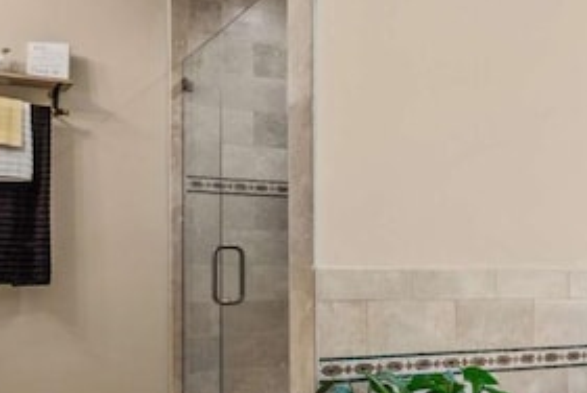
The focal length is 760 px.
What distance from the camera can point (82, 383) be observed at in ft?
10.5

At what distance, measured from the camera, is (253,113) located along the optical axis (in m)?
3.24

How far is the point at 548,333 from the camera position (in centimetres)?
245

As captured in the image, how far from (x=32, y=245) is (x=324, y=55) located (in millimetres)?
1526

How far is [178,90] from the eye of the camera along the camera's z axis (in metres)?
3.48

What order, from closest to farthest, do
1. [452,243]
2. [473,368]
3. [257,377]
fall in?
[473,368] → [452,243] → [257,377]

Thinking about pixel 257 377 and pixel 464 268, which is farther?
pixel 257 377

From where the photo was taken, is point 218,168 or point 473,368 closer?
point 473,368

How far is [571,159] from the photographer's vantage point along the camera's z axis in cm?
257

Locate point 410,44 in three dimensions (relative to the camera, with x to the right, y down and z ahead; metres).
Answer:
(0.35, -0.45, 2.31)

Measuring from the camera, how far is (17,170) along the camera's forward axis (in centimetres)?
300

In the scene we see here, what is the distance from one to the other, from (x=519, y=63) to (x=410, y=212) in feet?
2.17

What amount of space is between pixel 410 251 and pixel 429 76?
1.76 ft

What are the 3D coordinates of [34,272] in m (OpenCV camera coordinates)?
(-1.02, 0.31, 3.04)

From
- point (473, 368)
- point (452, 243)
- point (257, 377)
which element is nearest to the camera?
point (473, 368)

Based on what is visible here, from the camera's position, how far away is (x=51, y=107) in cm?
322

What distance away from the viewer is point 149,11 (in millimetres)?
3498

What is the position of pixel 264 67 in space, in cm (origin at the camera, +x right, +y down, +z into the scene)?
(-12, -52, 320)

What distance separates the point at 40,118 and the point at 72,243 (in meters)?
0.52

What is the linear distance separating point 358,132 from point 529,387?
3.30 feet

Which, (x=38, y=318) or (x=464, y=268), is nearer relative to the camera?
(x=464, y=268)

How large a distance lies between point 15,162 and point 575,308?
2.14 meters

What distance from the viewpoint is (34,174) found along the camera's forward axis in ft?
10.1
